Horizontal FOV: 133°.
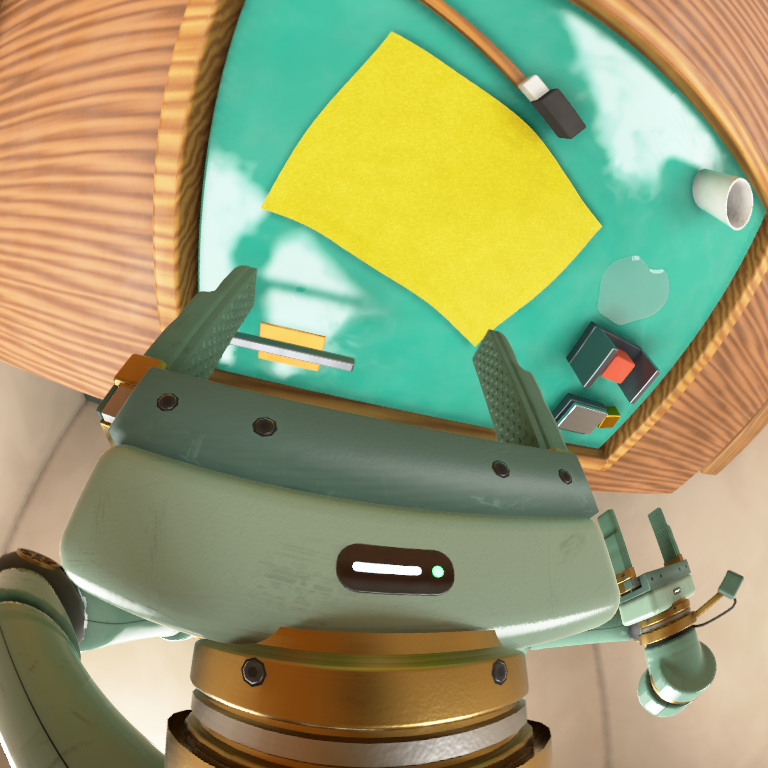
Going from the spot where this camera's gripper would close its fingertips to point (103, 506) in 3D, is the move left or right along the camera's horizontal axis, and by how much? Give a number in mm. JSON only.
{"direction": "left", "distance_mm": 38}

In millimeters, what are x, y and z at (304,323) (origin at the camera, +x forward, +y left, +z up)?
(323, 80, 61)

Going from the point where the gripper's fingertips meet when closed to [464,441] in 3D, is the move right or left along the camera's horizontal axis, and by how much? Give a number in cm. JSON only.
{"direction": "right", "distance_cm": 2.3}

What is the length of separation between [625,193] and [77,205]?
592 mm

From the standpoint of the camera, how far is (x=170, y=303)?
0.274 metres

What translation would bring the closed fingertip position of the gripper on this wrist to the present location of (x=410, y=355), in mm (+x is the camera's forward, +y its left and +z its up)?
(201, -34, -2)

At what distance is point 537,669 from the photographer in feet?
3.722

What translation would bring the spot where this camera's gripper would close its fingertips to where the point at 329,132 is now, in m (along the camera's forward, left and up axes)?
(0.050, 0.037, 0.161)

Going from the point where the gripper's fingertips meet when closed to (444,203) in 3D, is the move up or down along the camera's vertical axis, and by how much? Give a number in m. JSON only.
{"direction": "up", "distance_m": 0.116}

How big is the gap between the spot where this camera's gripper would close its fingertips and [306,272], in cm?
16.7

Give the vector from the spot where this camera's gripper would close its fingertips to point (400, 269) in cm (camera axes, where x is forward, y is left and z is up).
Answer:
(13.1, -2.0, 6.9)

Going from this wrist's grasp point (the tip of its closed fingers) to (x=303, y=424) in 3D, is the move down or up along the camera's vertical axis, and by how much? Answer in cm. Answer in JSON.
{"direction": "down", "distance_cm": 4.0}

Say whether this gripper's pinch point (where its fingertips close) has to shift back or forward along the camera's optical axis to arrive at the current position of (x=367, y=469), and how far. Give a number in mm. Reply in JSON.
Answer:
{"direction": "back", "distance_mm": 90}

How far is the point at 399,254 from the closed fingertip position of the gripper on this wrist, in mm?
148

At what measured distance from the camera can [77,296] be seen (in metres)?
0.307

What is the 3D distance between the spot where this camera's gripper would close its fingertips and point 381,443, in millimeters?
96

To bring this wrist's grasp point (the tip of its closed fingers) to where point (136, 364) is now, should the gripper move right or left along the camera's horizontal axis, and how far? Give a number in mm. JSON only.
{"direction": "left", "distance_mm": 59}

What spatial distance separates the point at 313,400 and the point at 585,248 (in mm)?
337

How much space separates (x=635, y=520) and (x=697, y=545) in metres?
0.454

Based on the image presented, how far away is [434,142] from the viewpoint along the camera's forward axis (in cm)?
20.5
